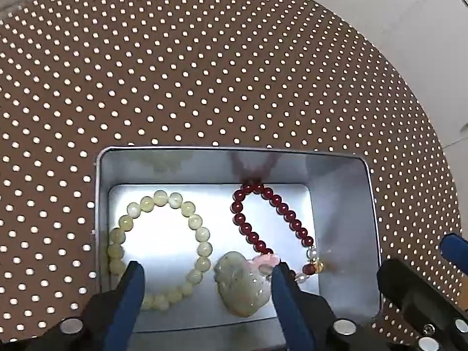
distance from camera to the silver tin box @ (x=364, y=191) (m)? ~0.169 metres
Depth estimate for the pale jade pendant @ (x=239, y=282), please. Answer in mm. ~184 millimetres
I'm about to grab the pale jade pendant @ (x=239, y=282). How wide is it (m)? ~0.030 metres
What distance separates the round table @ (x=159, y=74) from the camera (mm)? ~211 millimetres
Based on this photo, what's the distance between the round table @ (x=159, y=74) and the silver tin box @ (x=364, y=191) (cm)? ~16.6 centimetres
